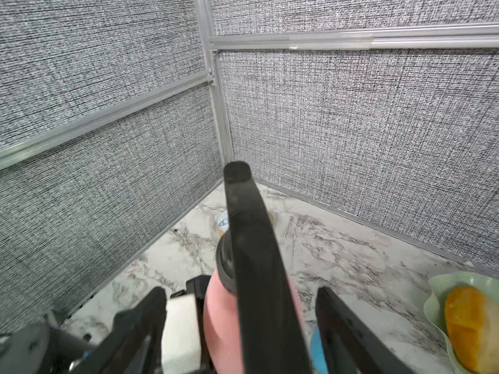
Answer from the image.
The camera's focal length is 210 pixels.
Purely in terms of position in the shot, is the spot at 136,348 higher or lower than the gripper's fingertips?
lower
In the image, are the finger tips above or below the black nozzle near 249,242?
below
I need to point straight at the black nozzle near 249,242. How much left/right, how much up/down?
right by 0 centimetres and up by 4 centimetres
